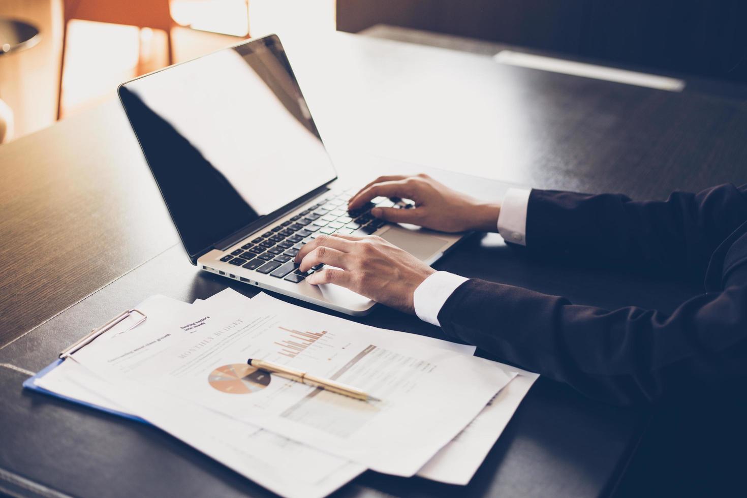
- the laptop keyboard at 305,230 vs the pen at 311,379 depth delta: 283 mm.
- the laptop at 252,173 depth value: 1240 mm.
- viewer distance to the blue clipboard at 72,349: 981 mm.
